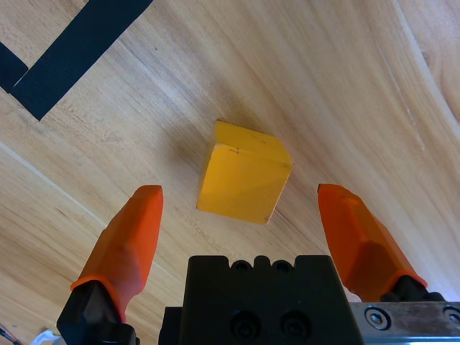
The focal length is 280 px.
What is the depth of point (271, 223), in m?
0.200
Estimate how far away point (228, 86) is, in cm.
15.8
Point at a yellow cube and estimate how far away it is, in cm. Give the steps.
Pixel: (244, 172)
Edge pixels: (205, 163), (284, 185)
Size in pixels = sqrt((284 - 205)**2 + (185 - 163)**2) = 82 px
True size ~ 4.1 cm
Depth = focal length * true size / size in pixels = 280 * 4.1 / 82 = 14.0 cm
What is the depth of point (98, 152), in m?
0.171
